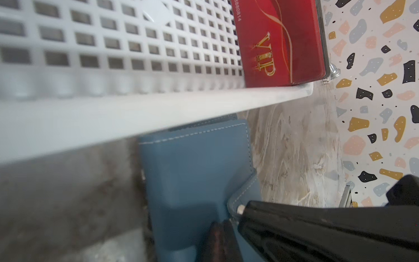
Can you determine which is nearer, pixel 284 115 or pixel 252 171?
pixel 252 171

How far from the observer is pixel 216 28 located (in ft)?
0.42

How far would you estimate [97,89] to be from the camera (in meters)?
0.08

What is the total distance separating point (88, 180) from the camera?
0.07 m

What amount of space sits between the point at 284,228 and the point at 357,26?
0.68 m

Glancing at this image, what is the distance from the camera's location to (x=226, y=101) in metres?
0.07

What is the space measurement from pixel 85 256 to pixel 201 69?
0.10 m

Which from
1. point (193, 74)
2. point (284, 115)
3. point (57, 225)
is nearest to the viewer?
point (57, 225)

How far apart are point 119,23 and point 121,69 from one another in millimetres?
18

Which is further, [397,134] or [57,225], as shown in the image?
[397,134]

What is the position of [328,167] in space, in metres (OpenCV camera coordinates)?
(0.247, 0.070, 0.374)

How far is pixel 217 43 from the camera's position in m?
0.13

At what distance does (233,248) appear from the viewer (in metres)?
0.07

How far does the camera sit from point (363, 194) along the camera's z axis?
21.94 inches

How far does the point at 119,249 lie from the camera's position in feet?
0.26

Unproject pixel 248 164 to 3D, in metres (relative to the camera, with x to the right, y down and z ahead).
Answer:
(0.026, 0.020, 0.124)

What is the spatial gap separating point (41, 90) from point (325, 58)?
0.528 feet
